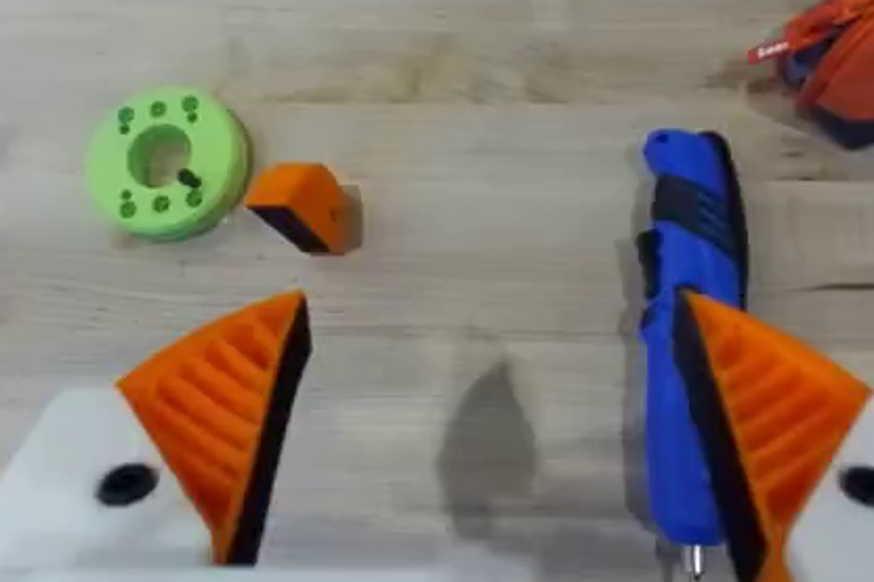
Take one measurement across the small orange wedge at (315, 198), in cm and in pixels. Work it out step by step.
True span ≈ 4.0 cm
Endpoints: (286, 236), (333, 176)
Span in pixels = √((333 − 286)² + (236 − 176)²) = 76 px
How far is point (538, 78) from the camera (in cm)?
44.4
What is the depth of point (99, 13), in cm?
47.8
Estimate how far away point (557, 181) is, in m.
0.430
